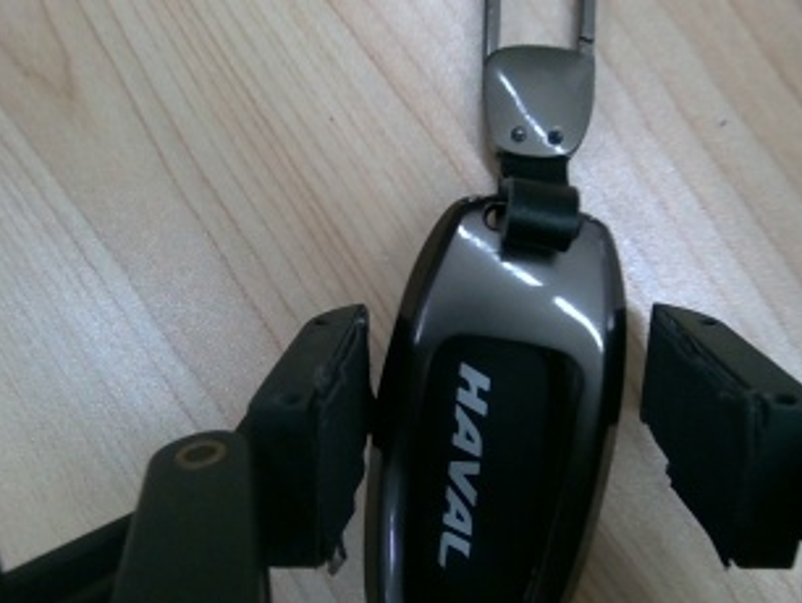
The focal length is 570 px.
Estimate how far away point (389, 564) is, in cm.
8.4
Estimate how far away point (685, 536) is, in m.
0.111
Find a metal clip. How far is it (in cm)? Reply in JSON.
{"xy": [541, 77], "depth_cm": 10.4}
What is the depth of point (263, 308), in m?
0.114
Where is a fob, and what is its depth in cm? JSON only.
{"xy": [501, 384], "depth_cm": 9.3}
